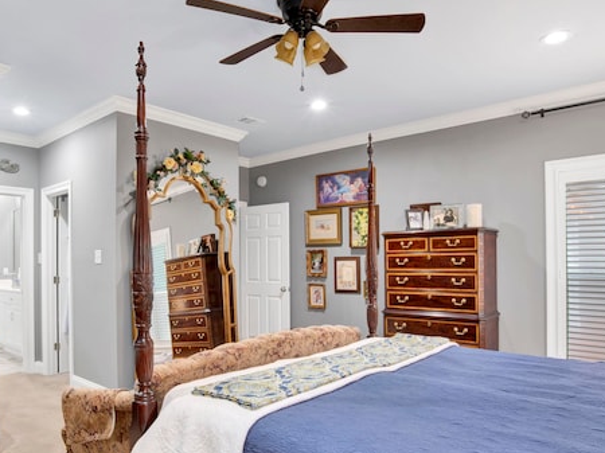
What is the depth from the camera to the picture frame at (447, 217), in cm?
425.4
